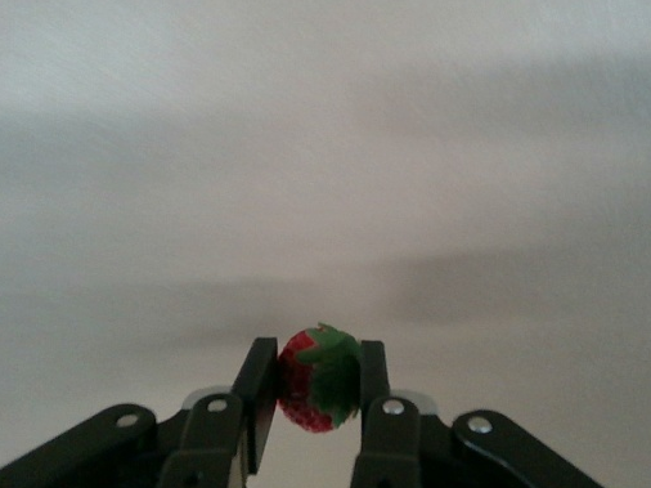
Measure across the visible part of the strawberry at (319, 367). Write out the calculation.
Actual size ~ 3.3 cm
Edges: (318, 433), (321, 323)
Size in pixels = sqrt((321 - 318)**2 + (433 - 323)**2) = 110 px
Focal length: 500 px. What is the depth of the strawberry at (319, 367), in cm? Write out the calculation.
Depth = focal length * actual size / size in pixels = 500 * 3.3 / 110 = 15.0 cm
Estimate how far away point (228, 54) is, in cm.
21.0
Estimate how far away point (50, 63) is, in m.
0.212
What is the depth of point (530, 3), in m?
0.202
